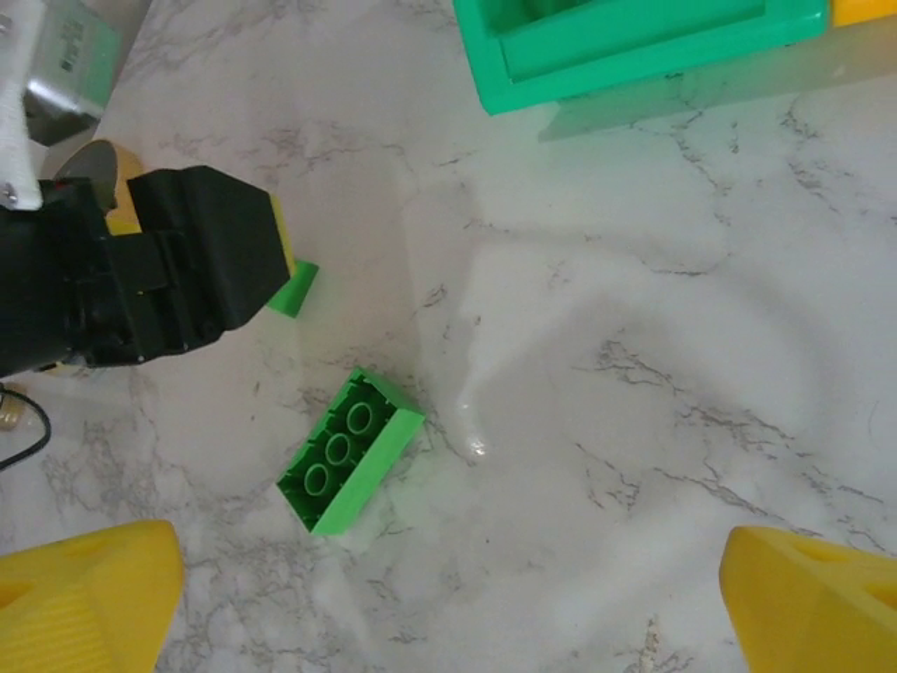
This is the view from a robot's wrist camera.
Work out how far the gripper fingertips are from the longer green lego at pixel (352, 449). (in millimetres) A rough figure will do. Return JSON.
Answer:
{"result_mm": 137}
